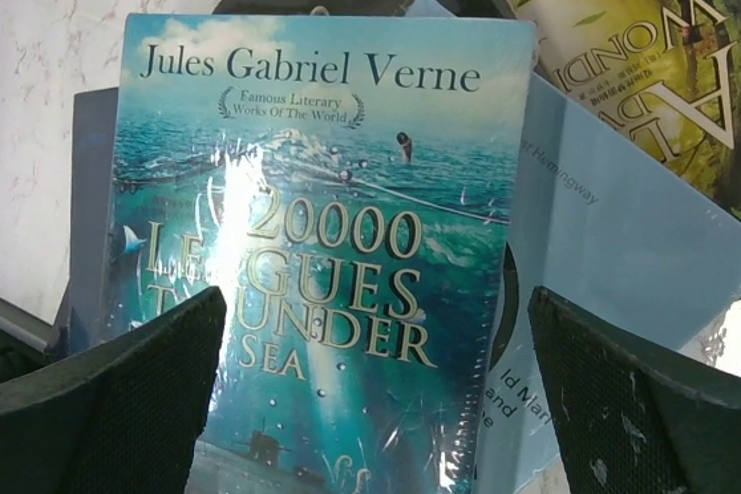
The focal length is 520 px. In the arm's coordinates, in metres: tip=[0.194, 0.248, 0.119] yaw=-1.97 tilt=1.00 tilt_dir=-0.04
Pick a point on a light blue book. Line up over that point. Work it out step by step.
Light blue book: pixel (610, 230)
Where the gripper would land: (404, 293)
Gap right in the picture ≈ 0.059 m
Gap up in the picture ≈ 0.020 m
Picture right, in the arm's axes = (cos(yaw), sin(yaw)) = (cos(-1.97), sin(-1.97)) = (-0.389, -0.921)
Picture up, in the arm's axes = (-sin(yaw), cos(yaw)) = (0.921, -0.389)
Move = gap right × picture right + gap up × picture up = 0.059 × (-0.389, -0.921) + 0.020 × (0.921, -0.389) = (-0.005, -0.062) m
New position = tip + move = (0.194, 0.248) + (-0.005, -0.062) = (0.189, 0.186) m
Length of the move = √((-0.005)² + (-0.062)²) = 0.062 m
Lined up before moving (within 0.02 m)? 0.062 ≥ 0.02, so no
